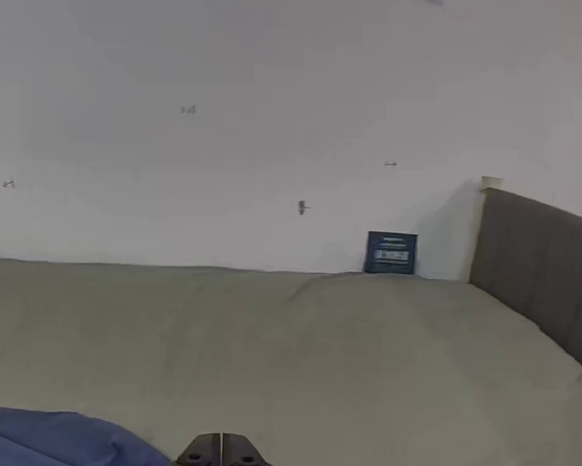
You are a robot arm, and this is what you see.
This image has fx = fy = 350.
Prompt: Given 800 millimetres, is the bed at column 275, row 354 nearer the camera than that?
Response: Yes

Prompt: The spot at pixel column 334, row 429 — depth?
Response: Somewhere near 420 millimetres.

Prompt: Is the spot at pixel column 492, row 433 nearer the camera than the spot at pixel column 420, row 101 is?
Response: Yes

Prompt: I need to know which is nearer the camera, the spot at pixel column 220, row 107 or the spot at pixel column 286, row 441.
Response: Looks like the spot at pixel column 286, row 441.

Prompt: From where this photo was taken, how far away is the spot at pixel column 430, row 281?
Response: The camera is 1036 millimetres from the spot at pixel column 430, row 281.

Prompt: What is the direct line distance between the spot at pixel column 492, row 433 and the bed at column 275, row 354?
Response: Somewhere around 387 millimetres.

Prompt: Give the depth of the spot at pixel column 368, row 447 relative to the camera.
Response: Somewhere near 392 millimetres.

